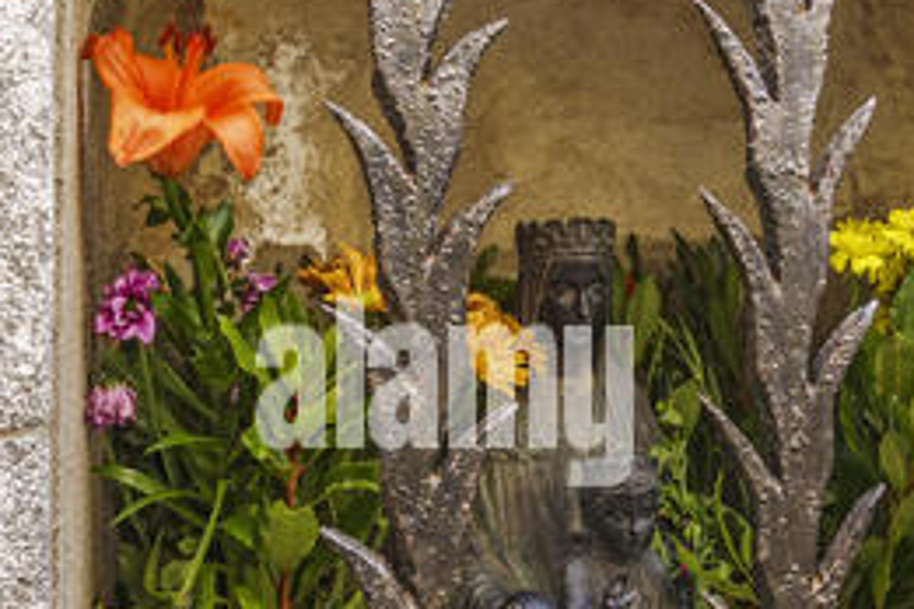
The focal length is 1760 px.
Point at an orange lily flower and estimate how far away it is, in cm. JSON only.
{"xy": [180, 103], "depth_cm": 106.1}
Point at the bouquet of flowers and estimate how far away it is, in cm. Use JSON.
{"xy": [208, 456], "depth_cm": 116.1}
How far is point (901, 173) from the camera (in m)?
1.476
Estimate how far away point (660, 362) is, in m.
1.383
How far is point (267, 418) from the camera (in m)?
1.119
